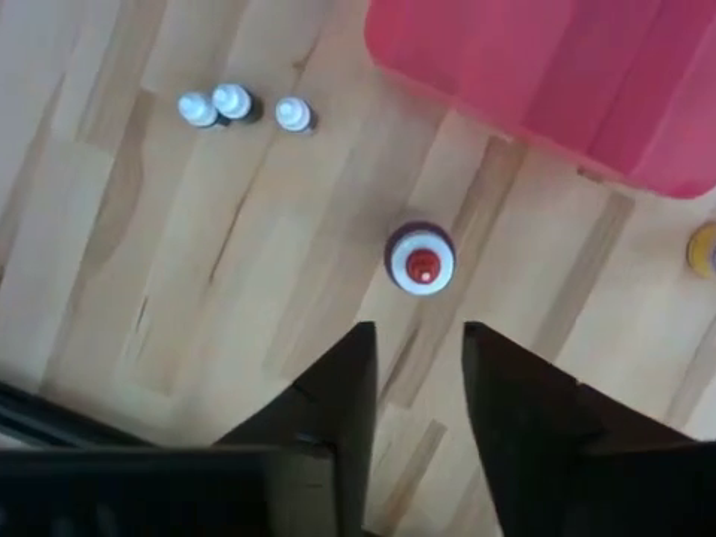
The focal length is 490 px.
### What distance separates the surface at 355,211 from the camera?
304 millimetres.

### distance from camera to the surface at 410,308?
312 millimetres.

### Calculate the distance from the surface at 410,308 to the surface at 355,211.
71 millimetres.

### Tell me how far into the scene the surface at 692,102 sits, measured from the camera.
278 millimetres.

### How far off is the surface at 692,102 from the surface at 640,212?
70 millimetres.

